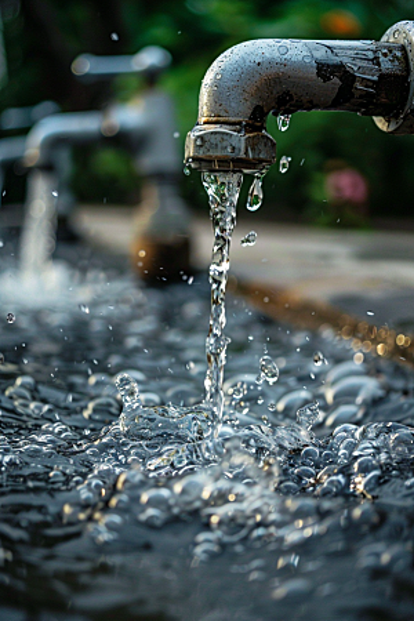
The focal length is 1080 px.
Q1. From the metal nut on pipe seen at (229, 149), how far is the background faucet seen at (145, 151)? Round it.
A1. About 16 inches.

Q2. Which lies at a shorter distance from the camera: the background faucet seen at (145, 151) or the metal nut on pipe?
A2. The metal nut on pipe.

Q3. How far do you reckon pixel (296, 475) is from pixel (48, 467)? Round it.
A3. About 4 inches.

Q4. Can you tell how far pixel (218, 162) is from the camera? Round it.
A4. About 16 inches.

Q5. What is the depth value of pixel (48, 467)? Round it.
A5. About 16 inches.

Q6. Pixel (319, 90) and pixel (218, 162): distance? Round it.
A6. About 2 inches.

